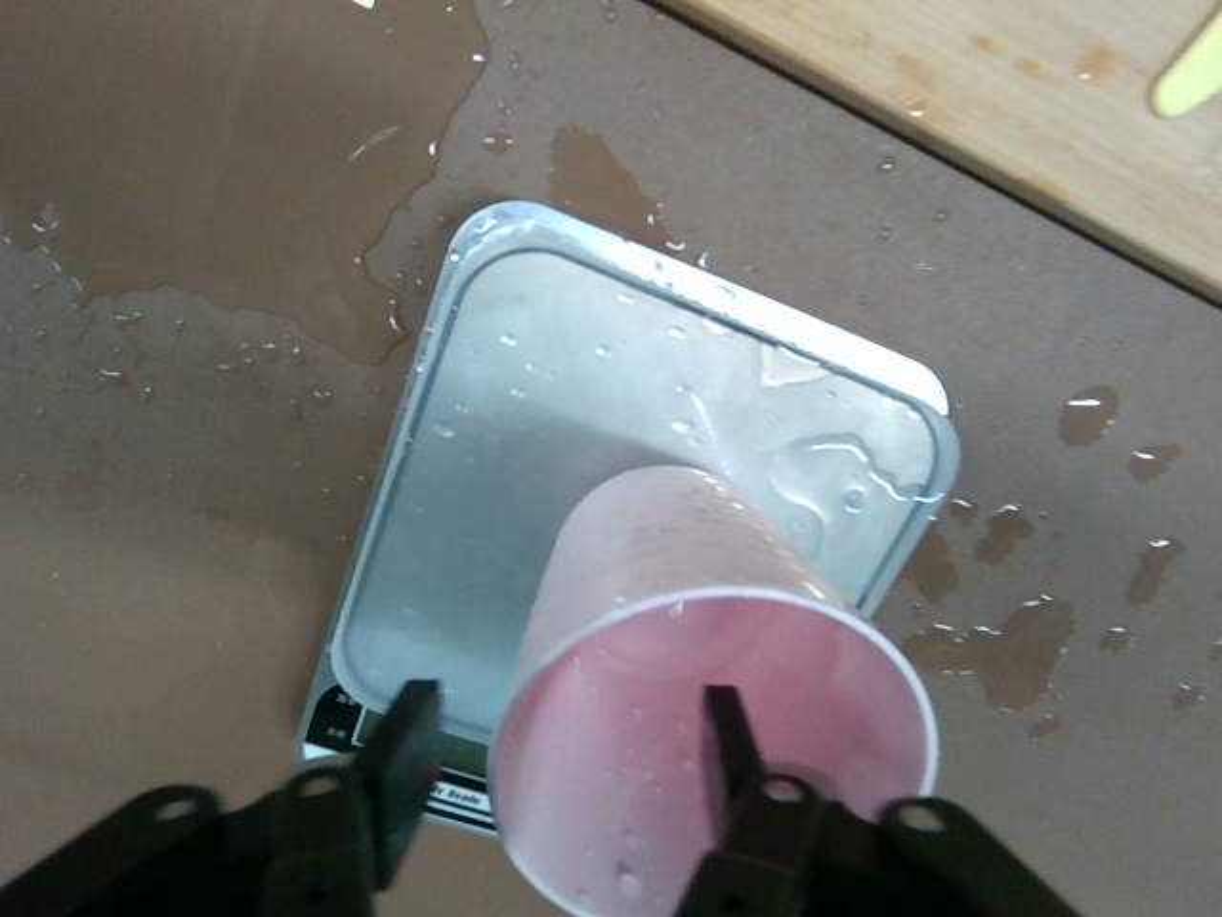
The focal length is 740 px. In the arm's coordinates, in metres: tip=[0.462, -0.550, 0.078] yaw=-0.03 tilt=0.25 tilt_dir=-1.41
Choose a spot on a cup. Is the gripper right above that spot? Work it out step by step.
Cup: pixel (676, 593)
Spot straight below the gripper: (570, 746)
Gap right in the picture ≈ 0.018 m
Gap up in the picture ≈ 0.057 m
Picture right, in the arm's axes = (cos(yaw), sin(yaw)) = (cos(-0.03), sin(-0.03)) = (1.000, -0.030)
Picture up, in the arm's axes = (-sin(yaw), cos(yaw)) = (0.030, 1.000)
Move = gap right × picture right + gap up × picture up = 0.018 × (1.000, -0.030) + 0.057 × (0.030, 1.000) = (0.020, 0.056) m
Goal = tip + move = (0.462, -0.550) + (0.020, 0.056) = (0.482, -0.494) m
Distance to move = √(0.020² + 0.056²) = 0.059 m
Lined up (within 0.02 m)? 0.059 ≥ 0.02, so no
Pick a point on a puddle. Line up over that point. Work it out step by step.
Puddle: pixel (1012, 658)
Spot straight below the gripper: (570, 746)
Gap right in the picture ≈ 0.157 m
Gap up in the picture ≈ -0.042 m (measured parallel to the ground, though from here the point appears above the landing spot)
Picture right, in the arm's axes = (cos(yaw), sin(yaw)) = (cos(-0.03), sin(-0.03)) = (1.000, -0.030)
Picture up, in the arm's axes = (-sin(yaw), cos(yaw)) = (0.030, 1.000)
Move = gap right × picture right + gap up × picture up = 0.157 × (1.000, -0.030) + (-0.042) × (0.030, 1.000) = (0.156, -0.047) m
Goal = tip + move = (0.462, -0.550) + (0.156, -0.047) = (0.618, -0.597) m
Distance to move = √(0.156² + (-0.047)²) = 0.163 m
Lined up to begin with (within 0.02 m)? 0.163 ≥ 0.02, so no
